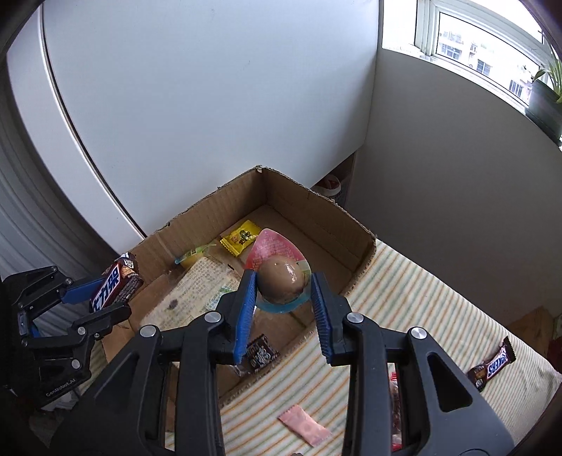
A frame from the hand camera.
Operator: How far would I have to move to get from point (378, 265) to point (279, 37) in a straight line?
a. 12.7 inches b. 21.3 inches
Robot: a. 12.7 inches
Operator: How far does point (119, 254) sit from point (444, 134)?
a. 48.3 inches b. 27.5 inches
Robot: b. 27.5 inches
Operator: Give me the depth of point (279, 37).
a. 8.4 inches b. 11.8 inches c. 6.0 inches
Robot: a. 8.4 inches
